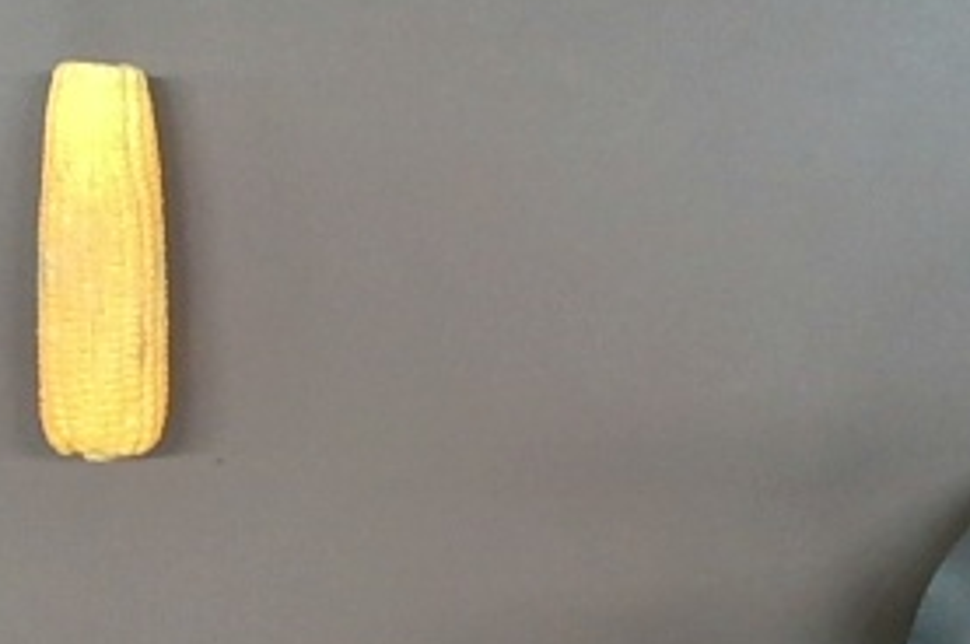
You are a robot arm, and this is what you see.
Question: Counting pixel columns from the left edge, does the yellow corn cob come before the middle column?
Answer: yes

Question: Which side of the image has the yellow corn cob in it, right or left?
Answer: left

